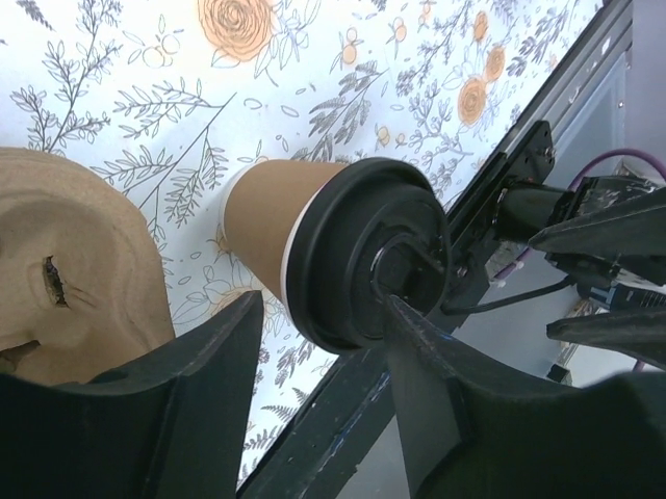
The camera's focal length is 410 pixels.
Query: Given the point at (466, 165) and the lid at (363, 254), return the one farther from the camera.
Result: Between the point at (466, 165) and the lid at (363, 254), the object deeper in the scene is the point at (466, 165).
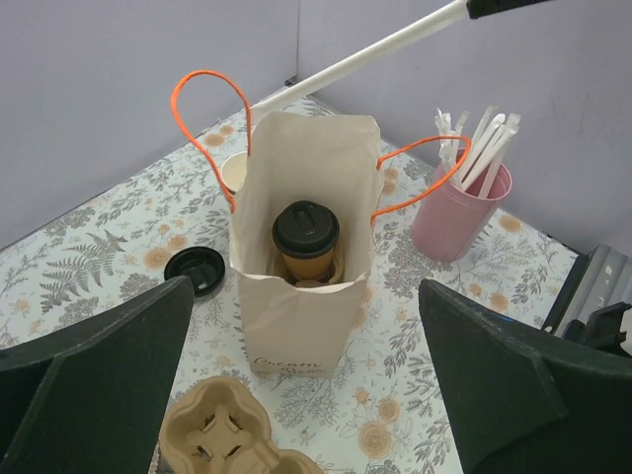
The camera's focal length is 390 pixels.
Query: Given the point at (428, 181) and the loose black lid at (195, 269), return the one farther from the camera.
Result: Between the point at (428, 181) and the loose black lid at (195, 269), the object deeper in the scene is the point at (428, 181).
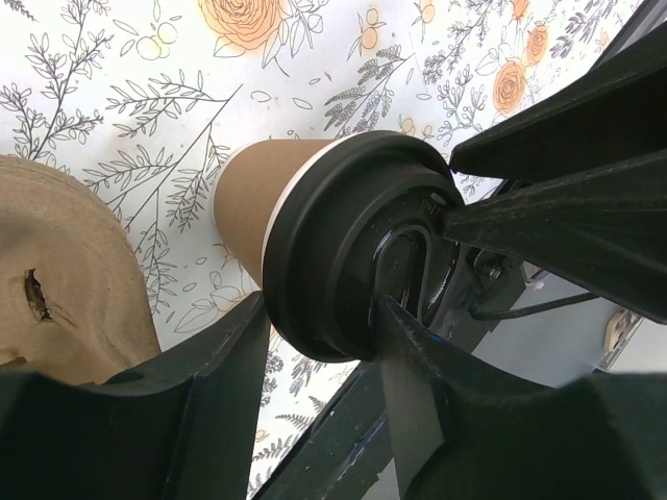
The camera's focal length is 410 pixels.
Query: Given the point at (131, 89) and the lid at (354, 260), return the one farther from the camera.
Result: Between the point at (131, 89) and the lid at (354, 260), the object deeper in the scene is the point at (131, 89).
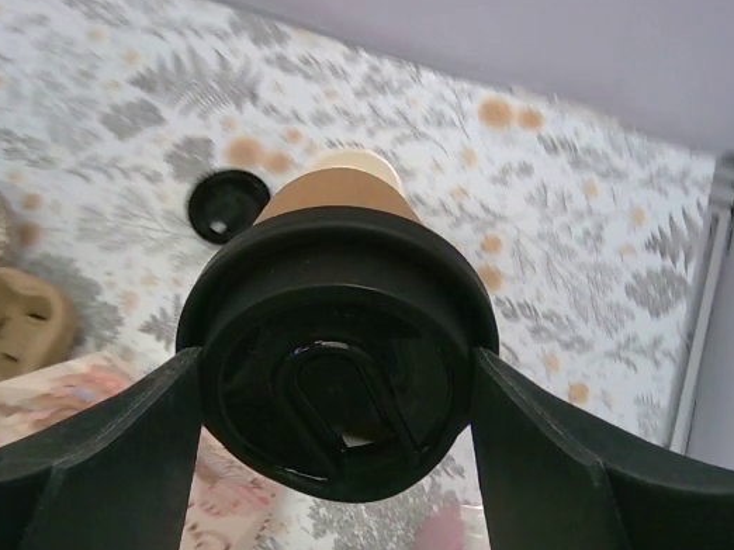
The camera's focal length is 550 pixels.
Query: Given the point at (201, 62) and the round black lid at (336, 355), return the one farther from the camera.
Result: Between the point at (201, 62) and the round black lid at (336, 355), the object deeper in the scene is the point at (201, 62).
